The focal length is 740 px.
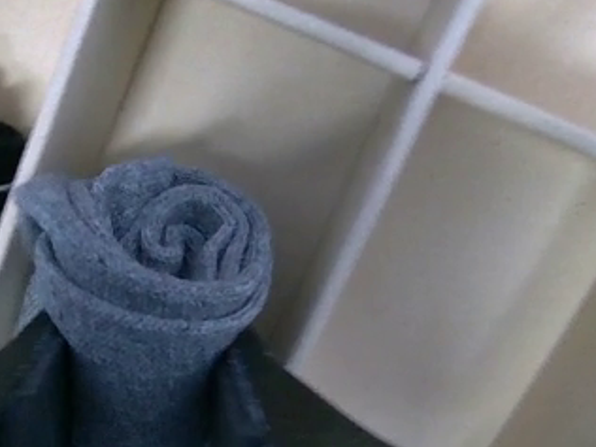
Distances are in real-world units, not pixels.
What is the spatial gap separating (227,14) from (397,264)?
0.226ft

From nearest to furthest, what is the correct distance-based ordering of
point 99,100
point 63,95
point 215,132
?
point 63,95, point 99,100, point 215,132

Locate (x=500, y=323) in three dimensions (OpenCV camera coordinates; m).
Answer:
(0.045, 0.023, 0.177)

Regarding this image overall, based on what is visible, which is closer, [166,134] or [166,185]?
[166,185]

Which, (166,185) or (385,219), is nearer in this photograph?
(166,185)

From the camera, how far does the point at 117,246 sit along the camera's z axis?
0.403 feet

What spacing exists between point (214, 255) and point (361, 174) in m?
0.04

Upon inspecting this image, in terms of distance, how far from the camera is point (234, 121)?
0.17 m

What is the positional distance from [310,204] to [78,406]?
0.07m

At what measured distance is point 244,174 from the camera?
0.569 ft

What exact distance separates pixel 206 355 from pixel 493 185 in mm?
81

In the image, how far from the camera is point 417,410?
0.18m

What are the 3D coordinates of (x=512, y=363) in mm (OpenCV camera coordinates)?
(48, 32, 178)

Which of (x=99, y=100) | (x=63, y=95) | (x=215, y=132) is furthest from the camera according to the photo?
(x=215, y=132)

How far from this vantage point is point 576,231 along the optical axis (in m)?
0.17

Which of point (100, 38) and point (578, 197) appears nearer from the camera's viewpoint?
point (100, 38)

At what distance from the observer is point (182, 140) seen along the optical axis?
17.3 centimetres

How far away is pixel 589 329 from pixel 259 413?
10.0 centimetres

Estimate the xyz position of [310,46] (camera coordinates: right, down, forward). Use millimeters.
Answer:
(2, -39, 166)

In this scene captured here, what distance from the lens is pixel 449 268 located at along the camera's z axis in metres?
0.17

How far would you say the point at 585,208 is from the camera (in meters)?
0.17

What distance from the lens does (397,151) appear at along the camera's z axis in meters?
0.13

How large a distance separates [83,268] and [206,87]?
6.7 centimetres
